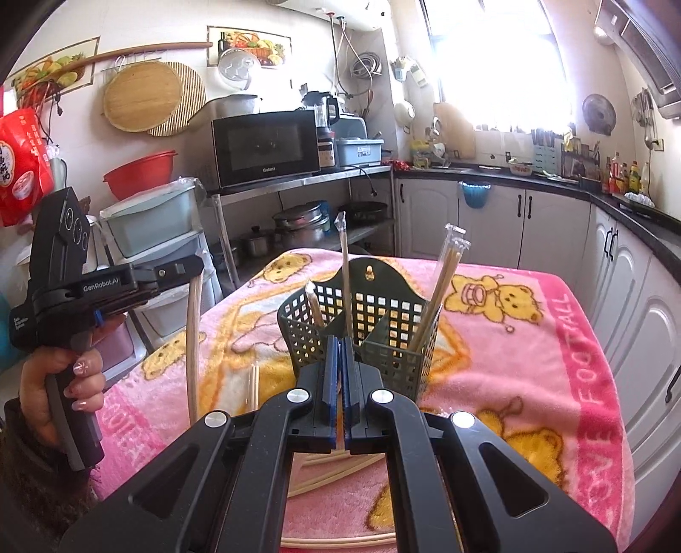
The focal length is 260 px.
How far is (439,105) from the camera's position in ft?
5.213

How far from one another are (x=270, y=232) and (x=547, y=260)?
153.9 cm

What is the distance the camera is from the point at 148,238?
26.00 inches

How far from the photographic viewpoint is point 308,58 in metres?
1.256

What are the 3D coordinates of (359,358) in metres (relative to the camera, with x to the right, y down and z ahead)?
(0.022, 0.081, 0.261)

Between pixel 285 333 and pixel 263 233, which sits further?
pixel 263 233

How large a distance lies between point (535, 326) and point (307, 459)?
1.376 ft

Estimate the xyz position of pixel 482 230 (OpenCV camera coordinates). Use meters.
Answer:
(0.851, -0.291, 1.349)

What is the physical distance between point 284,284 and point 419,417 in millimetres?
583

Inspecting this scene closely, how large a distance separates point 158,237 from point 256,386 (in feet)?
2.123

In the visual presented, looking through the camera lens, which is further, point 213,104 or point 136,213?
point 213,104

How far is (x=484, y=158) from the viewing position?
5.234ft

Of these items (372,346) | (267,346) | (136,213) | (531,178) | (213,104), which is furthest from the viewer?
(531,178)

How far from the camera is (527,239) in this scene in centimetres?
118.1

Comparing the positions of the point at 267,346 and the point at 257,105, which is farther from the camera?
the point at 257,105

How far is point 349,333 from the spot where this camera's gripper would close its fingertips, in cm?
18.4

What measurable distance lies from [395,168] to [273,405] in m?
1.680

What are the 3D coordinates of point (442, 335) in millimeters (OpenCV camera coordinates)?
(168, 90, 390)

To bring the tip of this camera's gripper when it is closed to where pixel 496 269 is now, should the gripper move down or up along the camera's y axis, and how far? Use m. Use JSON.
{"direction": "up", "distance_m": 0.063}

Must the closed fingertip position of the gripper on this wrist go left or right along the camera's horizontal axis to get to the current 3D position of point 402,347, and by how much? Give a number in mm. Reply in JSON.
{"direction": "right", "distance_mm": 80}

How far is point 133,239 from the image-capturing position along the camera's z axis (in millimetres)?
619

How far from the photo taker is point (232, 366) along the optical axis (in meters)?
0.379

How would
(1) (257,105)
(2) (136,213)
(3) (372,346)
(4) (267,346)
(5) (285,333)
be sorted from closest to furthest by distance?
(3) (372,346) → (5) (285,333) → (4) (267,346) → (2) (136,213) → (1) (257,105)

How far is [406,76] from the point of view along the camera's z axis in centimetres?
160.5

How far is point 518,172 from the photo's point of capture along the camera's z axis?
4.266 feet

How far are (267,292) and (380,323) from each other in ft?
1.258

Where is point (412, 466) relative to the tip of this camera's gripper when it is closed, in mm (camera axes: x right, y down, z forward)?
(17, 8, -81)
